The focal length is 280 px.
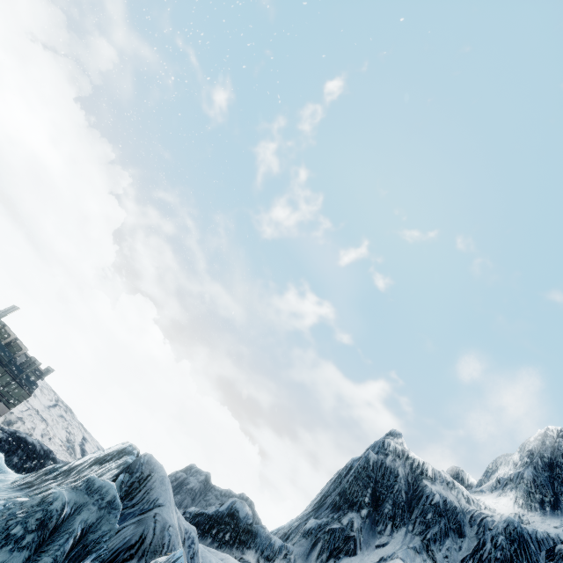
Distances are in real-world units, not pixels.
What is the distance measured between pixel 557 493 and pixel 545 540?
6.87 meters

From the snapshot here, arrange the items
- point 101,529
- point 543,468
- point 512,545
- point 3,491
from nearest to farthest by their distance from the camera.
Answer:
point 101,529 < point 3,491 < point 512,545 < point 543,468

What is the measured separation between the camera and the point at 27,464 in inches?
742

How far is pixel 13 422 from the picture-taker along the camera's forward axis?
1122 inches

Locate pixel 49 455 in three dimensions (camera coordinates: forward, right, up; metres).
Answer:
(20.81, -17.14, -12.85)

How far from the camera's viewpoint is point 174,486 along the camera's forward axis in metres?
34.2

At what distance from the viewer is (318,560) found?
47.2ft

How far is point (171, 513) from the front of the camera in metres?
5.83

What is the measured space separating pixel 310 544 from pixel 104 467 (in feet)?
47.9

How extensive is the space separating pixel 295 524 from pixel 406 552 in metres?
6.58

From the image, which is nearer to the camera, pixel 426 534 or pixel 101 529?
pixel 101 529

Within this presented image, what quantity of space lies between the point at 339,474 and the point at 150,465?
1936 cm

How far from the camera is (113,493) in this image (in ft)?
17.3

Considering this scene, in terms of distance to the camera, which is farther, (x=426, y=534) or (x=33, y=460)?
(x=33, y=460)

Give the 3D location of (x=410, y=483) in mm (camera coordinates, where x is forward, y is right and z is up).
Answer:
(19531, 8942, -14008)

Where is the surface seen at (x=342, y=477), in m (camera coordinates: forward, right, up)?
(20.78, 4.51, -14.45)

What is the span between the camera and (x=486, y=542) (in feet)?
46.6

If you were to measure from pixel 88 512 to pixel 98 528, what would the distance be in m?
0.31

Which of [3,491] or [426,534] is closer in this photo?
[3,491]

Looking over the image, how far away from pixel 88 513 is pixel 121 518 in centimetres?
88

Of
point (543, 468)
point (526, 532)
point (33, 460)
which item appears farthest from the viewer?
point (543, 468)

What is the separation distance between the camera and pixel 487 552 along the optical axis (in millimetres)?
13789

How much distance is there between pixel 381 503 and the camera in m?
17.8
